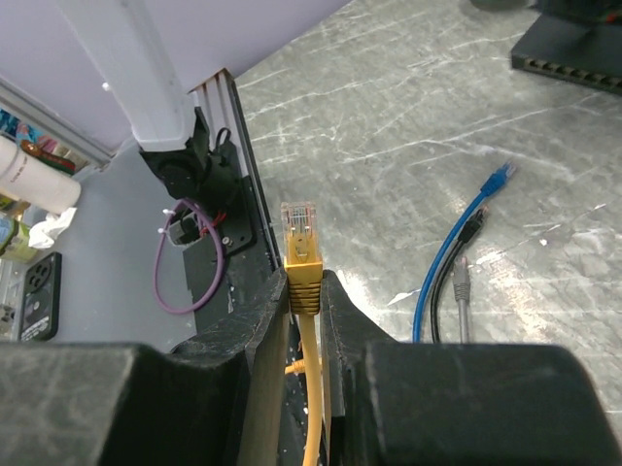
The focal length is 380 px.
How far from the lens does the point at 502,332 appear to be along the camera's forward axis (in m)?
0.33

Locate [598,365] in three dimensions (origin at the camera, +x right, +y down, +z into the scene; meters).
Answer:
(0.215, 0.103, 0.290)

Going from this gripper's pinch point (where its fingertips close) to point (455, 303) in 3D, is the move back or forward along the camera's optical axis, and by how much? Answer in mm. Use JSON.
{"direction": "forward", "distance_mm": 207}

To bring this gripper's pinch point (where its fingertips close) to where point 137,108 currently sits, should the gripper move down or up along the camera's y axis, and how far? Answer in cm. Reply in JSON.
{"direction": "up", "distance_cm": 13.8}

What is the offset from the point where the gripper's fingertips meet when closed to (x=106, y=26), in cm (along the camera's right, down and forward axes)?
(-16.3, -18.1, 15.2)

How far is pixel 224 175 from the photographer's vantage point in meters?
0.51

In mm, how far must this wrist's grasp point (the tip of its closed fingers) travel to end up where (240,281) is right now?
343

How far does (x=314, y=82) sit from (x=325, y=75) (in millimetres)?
19

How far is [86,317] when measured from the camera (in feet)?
1.89

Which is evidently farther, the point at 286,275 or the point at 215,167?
the point at 215,167

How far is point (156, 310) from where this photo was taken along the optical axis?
0.52 m

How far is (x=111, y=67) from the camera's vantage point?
332mm

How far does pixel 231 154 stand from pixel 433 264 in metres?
0.36

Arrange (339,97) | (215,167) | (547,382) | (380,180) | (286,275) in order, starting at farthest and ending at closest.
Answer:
1. (339,97)
2. (215,167)
3. (380,180)
4. (286,275)
5. (547,382)

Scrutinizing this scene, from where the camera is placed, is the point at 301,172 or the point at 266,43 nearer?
the point at 301,172

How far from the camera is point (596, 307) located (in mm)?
306

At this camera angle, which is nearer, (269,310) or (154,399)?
(154,399)

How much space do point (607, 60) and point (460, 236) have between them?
22.5cm

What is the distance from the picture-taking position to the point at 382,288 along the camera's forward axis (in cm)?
39.4

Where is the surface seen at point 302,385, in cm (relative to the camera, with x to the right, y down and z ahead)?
(-1.5, 15.6, 38.4)

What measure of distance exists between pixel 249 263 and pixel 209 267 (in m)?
0.06

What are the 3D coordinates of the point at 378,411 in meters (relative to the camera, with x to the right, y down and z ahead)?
(0.005, 0.015, 0.031)

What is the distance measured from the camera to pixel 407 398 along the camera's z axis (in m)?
0.03

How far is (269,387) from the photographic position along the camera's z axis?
0.09 metres

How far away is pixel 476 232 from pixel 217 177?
1.052 feet

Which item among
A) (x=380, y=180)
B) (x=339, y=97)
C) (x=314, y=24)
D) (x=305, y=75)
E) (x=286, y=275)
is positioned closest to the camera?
(x=286, y=275)
